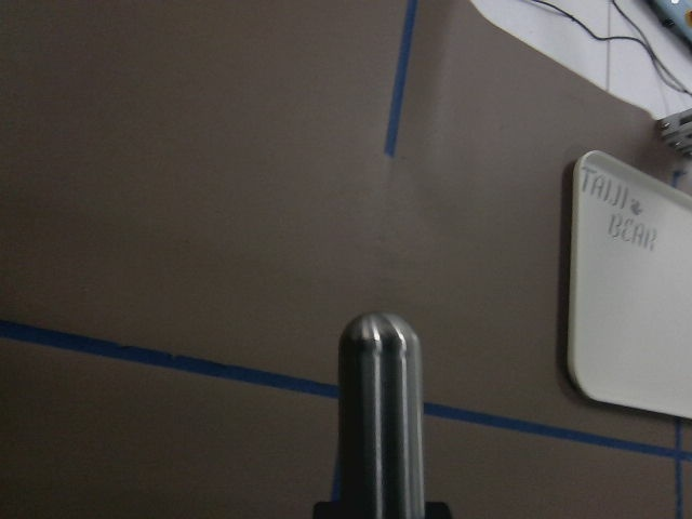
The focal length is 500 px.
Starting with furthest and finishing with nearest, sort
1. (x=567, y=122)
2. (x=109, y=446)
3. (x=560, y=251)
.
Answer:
(x=567, y=122) > (x=560, y=251) > (x=109, y=446)

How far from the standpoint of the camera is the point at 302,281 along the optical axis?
0.376 m

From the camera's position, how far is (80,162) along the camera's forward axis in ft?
1.051

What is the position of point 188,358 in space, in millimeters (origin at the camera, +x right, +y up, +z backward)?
(-104, -63, -331)

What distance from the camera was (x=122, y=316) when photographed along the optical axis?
12.50 inches

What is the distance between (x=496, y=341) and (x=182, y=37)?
356 mm

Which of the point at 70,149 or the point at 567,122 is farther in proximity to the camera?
the point at 567,122

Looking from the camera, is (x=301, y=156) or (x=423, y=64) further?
(x=423, y=64)

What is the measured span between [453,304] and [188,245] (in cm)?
22.6

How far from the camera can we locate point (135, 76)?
0.345 meters

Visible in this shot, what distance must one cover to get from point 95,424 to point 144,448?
0.032 meters

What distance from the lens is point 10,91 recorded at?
0.309 m

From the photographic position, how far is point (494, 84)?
50.2 centimetres

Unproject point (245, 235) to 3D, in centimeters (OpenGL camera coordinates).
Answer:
(-7.2, 2.0, -36.1)

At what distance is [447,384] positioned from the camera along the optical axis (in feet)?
1.377

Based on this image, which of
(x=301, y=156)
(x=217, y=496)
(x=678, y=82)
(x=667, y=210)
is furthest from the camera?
(x=678, y=82)

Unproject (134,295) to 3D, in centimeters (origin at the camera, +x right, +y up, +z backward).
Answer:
(-13.6, -2.1, -32.3)

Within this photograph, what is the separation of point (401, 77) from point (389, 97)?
0.027 m

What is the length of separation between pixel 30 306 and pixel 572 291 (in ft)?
1.511

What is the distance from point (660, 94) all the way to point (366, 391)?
3.037ft

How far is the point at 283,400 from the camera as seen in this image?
355mm

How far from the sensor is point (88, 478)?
11.62 inches

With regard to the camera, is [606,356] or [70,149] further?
[606,356]
